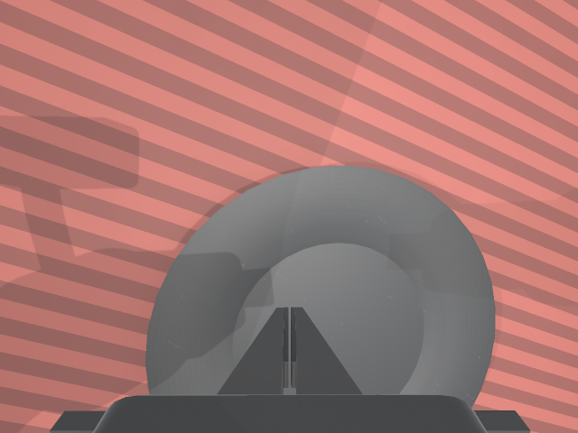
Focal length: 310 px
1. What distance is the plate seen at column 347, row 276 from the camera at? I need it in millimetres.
222 mm
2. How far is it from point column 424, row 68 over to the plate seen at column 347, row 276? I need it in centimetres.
15.8 cm
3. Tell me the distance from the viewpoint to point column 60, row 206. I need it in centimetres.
18.8 cm
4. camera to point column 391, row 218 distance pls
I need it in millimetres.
216 mm
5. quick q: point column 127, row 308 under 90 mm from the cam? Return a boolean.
false
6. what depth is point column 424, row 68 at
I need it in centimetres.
21.9 cm
